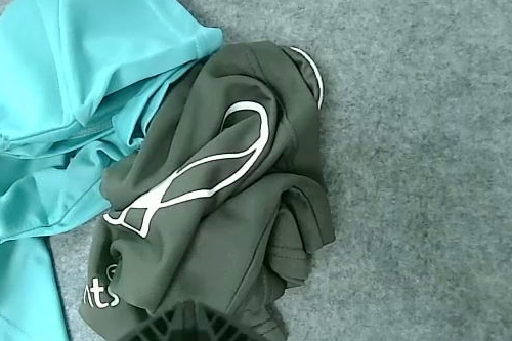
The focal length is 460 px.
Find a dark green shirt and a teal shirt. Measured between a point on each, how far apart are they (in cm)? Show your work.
Dark green shirt: at (224, 173), depth ~ 22.4 cm
Teal shirt: at (51, 91), depth ~ 23.7 cm
Difference across the image ~ 9.8 cm
Depth difference = 23.7 - 22.4 = 1.3 cm
Straight-line distance = sqrt(difference across the image**2 + depth difference**2) = sqrt(9.8**2 + 1.3**2) = 9.9 cm
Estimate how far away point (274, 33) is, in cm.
25.5
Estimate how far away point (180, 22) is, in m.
0.245
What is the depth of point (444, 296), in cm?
26.4
